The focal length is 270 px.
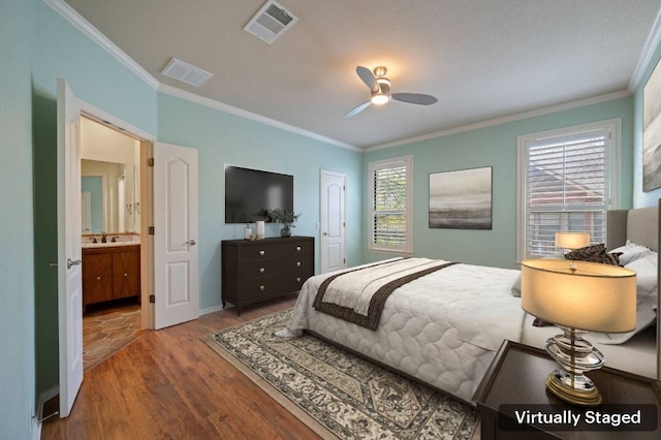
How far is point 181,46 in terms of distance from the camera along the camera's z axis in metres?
2.36

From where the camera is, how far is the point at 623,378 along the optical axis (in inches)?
40.3

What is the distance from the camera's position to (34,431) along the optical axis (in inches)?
57.2

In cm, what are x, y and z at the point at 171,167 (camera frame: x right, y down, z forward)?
(-183, -60, 306)

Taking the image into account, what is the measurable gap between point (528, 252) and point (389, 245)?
2301 mm

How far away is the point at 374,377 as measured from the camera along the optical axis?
203cm

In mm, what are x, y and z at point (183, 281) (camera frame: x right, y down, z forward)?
(-1748, 730, 3150)

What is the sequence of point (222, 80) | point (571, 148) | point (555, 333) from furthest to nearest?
point (571, 148)
point (222, 80)
point (555, 333)

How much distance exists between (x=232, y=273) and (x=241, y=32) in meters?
2.58

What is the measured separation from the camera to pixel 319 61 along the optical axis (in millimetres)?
2553

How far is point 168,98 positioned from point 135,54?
0.68m

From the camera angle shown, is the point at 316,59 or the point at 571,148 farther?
the point at 571,148

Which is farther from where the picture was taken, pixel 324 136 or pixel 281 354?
pixel 324 136

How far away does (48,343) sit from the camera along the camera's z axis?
188 centimetres

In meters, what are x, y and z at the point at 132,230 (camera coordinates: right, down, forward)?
(-3.23, 0.18, 4.33)

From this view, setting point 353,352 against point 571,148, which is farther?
point 571,148

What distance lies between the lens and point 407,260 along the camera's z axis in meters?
3.41

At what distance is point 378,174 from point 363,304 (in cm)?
400

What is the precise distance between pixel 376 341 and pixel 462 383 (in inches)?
24.9

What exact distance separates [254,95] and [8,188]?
2604 mm

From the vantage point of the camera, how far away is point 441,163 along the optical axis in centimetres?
468

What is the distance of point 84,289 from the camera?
3.41 metres

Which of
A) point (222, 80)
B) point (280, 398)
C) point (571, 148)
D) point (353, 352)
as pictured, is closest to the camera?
point (280, 398)
